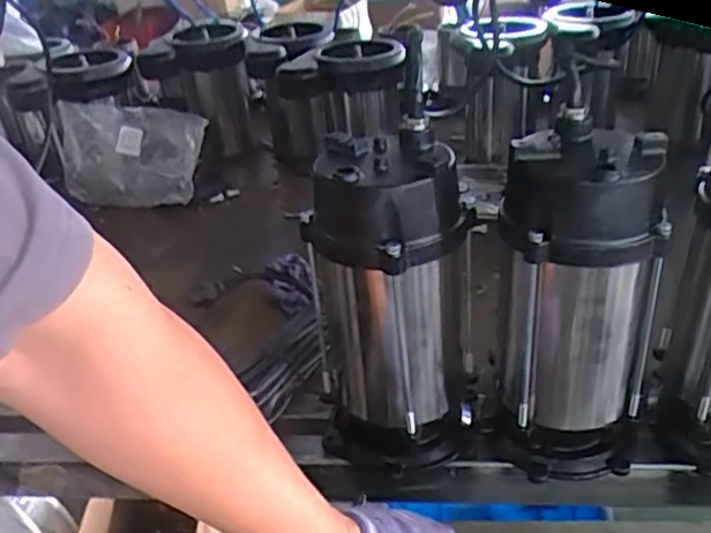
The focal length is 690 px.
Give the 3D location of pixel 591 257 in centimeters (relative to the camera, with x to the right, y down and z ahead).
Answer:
(17.1, -0.6, 48.9)

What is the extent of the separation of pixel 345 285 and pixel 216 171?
826mm

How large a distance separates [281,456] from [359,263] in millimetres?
161

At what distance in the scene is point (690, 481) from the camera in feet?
1.968

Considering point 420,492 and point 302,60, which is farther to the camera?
point 302,60

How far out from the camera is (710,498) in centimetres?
61.5

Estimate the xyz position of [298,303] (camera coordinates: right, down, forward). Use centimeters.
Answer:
(-7.3, 4.8, 88.5)

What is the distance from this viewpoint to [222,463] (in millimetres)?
388

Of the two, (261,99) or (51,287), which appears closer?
(51,287)

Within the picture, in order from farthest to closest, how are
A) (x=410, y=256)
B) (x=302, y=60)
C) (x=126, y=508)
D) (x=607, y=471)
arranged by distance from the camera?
1. (x=126, y=508)
2. (x=302, y=60)
3. (x=607, y=471)
4. (x=410, y=256)

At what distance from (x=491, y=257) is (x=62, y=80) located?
752 mm

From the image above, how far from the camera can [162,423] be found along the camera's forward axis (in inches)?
14.15

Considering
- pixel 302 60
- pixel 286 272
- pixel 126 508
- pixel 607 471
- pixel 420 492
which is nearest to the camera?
pixel 607 471

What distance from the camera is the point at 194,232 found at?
1.162m

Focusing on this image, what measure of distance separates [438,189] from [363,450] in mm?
264

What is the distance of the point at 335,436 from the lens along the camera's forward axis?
2.167ft

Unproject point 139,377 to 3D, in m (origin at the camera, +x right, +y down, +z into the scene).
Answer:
(-0.106, 0.055, 0.342)

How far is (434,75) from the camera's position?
5.429ft

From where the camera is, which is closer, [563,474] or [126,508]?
[563,474]

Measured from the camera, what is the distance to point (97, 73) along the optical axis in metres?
1.221

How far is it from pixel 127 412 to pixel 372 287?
23.4 cm

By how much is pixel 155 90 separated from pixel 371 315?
133.2 cm

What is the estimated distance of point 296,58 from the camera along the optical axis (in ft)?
3.829
